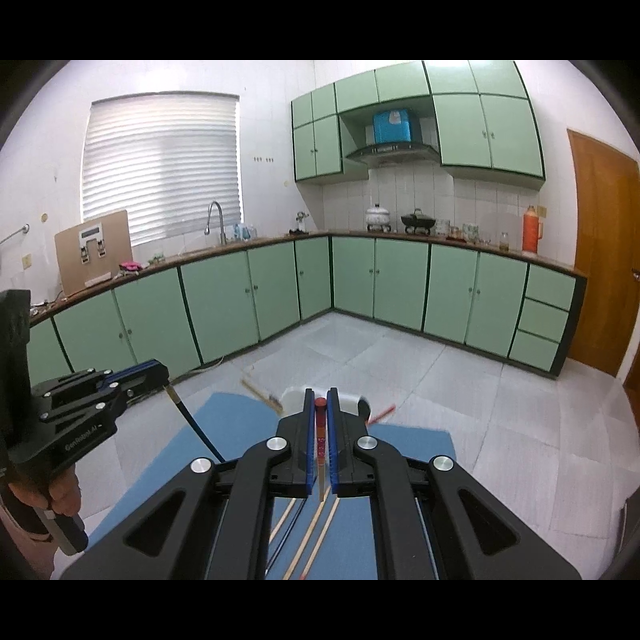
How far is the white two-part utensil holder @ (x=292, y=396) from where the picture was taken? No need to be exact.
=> 0.4 m, roughly.
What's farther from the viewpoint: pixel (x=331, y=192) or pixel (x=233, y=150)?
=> Pixel (x=331, y=192) is more distant.
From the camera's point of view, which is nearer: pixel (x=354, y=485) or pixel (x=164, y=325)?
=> Pixel (x=354, y=485) is nearer.
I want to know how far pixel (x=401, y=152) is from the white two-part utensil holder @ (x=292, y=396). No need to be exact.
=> Roughly 2.0 m.
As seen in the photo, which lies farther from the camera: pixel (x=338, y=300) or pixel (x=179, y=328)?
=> Pixel (x=338, y=300) is further.
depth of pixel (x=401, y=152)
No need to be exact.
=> 1.5 m or so.
